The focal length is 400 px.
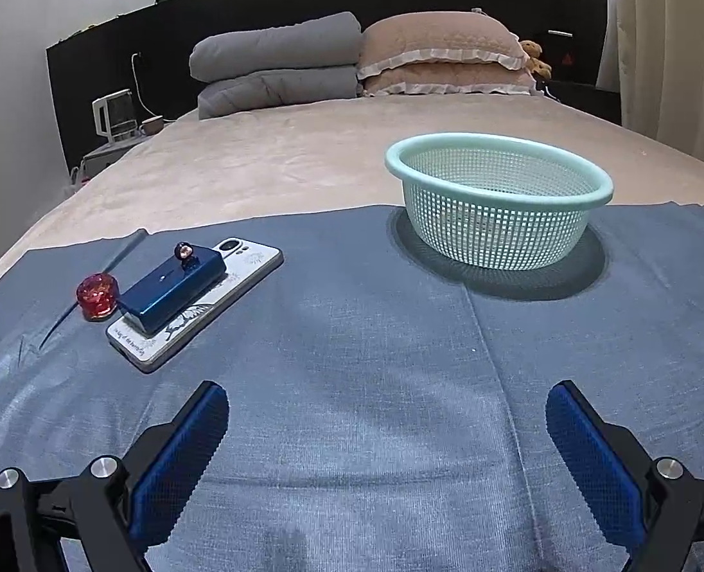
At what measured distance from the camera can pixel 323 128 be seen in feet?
2.760

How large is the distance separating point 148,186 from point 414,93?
1067 mm

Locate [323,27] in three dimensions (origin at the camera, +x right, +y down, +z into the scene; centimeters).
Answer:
(-12.1, -92.6, 121.5)

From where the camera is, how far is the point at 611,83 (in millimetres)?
1469

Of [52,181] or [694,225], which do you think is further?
[52,181]

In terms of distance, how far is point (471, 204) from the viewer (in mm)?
270

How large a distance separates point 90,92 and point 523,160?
6.980ft

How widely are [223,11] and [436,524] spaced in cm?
196.0

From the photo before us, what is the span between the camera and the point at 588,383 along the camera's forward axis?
0.683 ft

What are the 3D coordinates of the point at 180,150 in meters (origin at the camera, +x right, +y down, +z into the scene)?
(-0.424, -0.323, 0.865)

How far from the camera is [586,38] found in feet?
4.835

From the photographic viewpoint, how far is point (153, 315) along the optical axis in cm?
27.8

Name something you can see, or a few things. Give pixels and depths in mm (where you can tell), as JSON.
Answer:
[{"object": "red bead ornament", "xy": [97, 295], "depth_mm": 311}, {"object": "phone-borne blue box", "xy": [174, 288], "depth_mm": 292}, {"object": "mesh basket", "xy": [498, 202]}]

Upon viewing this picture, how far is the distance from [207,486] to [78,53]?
227.8cm

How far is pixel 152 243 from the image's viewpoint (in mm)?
422

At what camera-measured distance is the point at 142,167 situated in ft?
2.560

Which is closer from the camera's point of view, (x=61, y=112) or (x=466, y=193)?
(x=466, y=193)

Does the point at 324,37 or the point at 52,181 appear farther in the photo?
the point at 52,181
